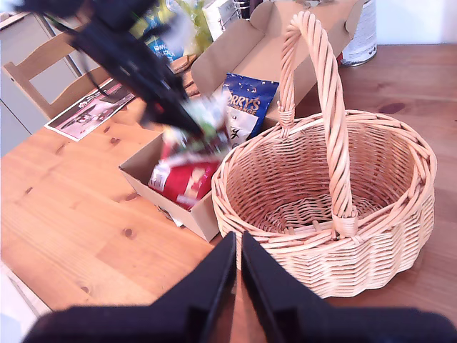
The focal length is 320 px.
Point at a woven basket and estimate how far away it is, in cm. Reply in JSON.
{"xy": [385, 236], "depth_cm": 26.2}
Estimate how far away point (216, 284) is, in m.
0.09
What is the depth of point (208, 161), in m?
0.48
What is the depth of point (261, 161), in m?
0.39
